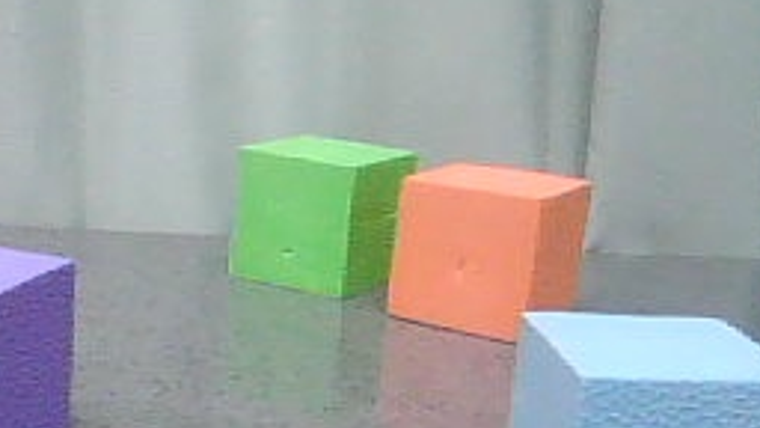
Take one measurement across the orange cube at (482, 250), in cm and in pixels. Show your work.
Real size ≈ 7.9 cm
Opposite edges: (398, 238), (581, 264)
Apparent size = √((581 − 398)² + (264 − 238)²) = 185 px
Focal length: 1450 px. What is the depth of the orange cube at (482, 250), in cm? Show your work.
Depth = focal length × real size / apparent size = 1450 × 7.9 / 185 = 61.9 cm
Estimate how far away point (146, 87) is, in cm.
74.7
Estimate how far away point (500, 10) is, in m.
0.73
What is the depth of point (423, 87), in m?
0.74
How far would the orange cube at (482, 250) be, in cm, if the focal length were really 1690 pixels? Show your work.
Depth = focal length × real size / apparent size = 1690 × 7.9 / 185 = 72.2 cm
